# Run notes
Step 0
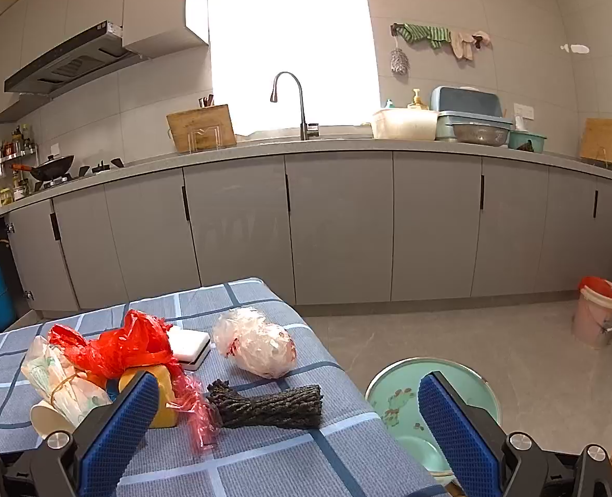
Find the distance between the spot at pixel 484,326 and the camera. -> 1.27m
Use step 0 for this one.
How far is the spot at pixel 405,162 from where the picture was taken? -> 1.21m
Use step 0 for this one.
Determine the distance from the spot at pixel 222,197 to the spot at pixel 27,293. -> 1.51m
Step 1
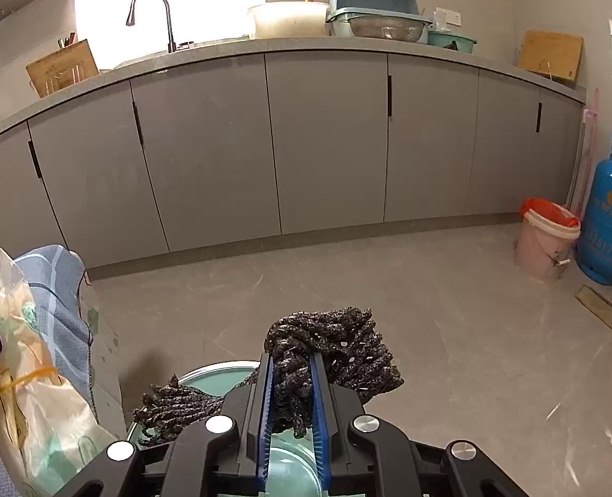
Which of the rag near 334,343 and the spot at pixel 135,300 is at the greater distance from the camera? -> the spot at pixel 135,300
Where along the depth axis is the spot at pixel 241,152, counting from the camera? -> 1.01m
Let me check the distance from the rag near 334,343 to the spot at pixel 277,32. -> 1.03m
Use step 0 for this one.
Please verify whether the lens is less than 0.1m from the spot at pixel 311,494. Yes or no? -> no
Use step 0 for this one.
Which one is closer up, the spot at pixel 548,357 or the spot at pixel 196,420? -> the spot at pixel 196,420
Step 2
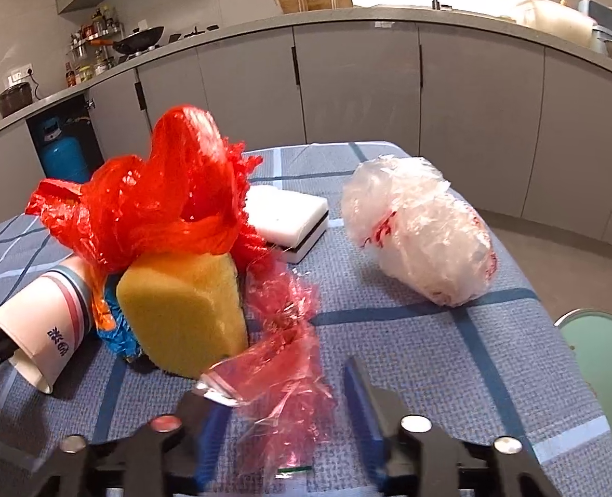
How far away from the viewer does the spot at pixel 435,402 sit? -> 0.13m
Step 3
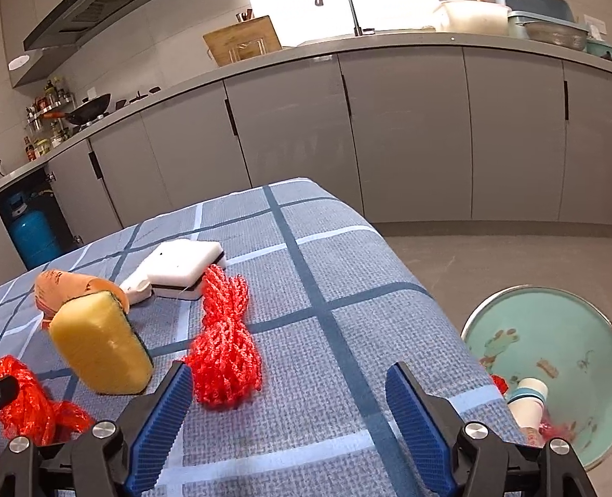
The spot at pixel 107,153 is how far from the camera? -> 1.31m
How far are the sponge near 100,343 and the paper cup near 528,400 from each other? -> 0.47m
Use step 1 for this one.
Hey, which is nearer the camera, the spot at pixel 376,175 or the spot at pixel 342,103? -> the spot at pixel 342,103
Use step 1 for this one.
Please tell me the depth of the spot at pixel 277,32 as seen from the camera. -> 0.84m
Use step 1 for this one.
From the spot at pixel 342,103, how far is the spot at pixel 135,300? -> 0.99m
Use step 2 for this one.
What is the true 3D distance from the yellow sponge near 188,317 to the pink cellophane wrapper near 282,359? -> 0.04m
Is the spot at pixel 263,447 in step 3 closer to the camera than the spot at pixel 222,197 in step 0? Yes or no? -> yes
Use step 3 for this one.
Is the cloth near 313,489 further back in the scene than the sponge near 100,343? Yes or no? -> no
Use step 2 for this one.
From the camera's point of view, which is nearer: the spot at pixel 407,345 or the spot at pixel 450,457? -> the spot at pixel 450,457
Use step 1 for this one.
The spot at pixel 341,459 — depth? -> 0.06m
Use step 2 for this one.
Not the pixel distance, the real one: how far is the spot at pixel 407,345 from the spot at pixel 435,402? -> 0.04m
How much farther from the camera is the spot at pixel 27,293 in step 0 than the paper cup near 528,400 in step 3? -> 1.14m
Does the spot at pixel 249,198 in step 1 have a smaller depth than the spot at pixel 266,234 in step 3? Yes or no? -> no
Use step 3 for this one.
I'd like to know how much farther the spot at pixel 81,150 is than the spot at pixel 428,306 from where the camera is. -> 1.11m
